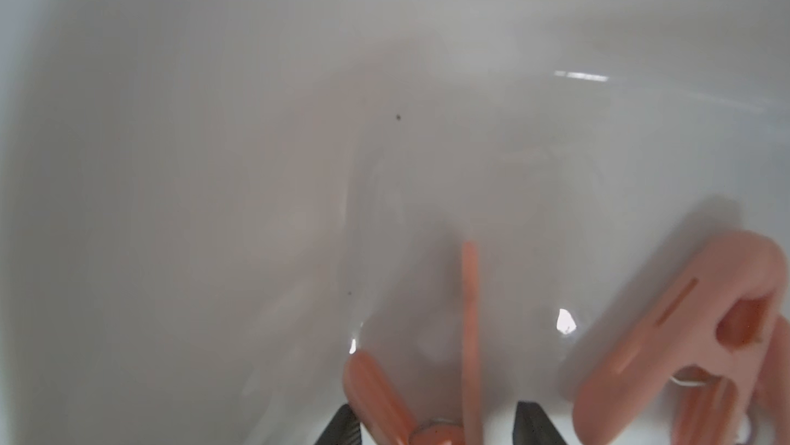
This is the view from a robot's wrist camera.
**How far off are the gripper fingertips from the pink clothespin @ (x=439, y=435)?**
Approximately 0.003 m.

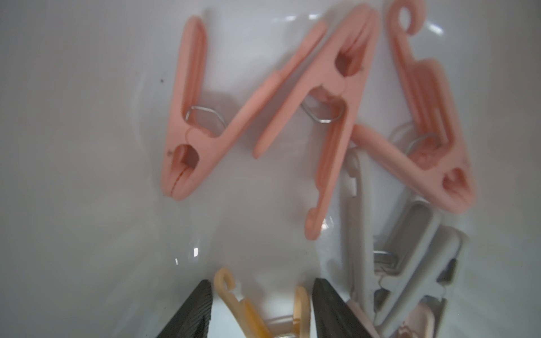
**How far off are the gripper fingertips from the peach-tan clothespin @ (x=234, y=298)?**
Approximately 0.015 m.

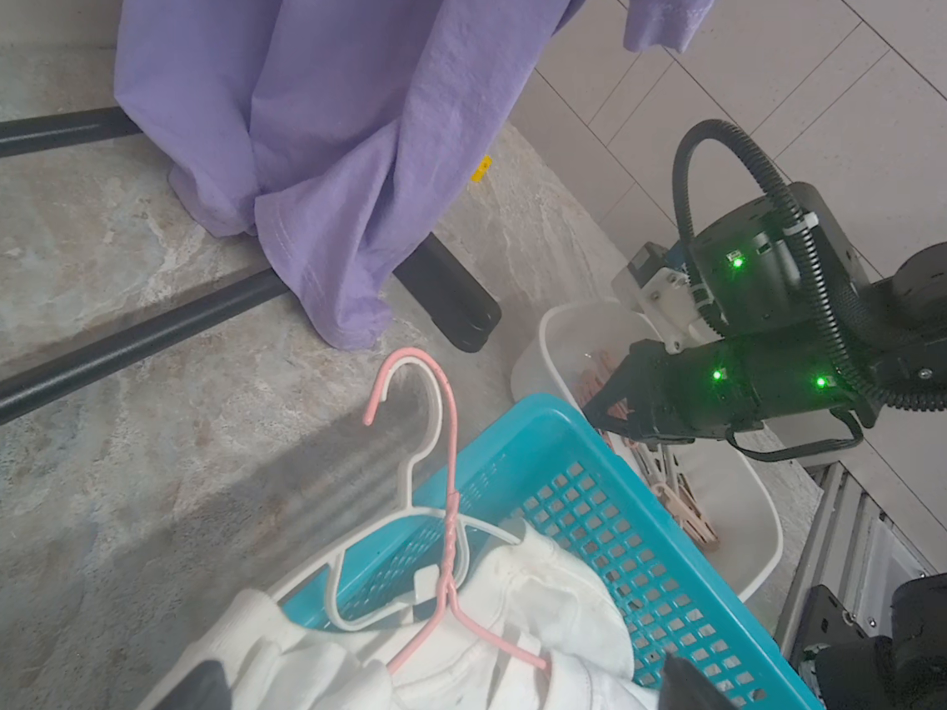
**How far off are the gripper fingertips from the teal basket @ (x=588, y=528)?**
Approximately 0.278 m.

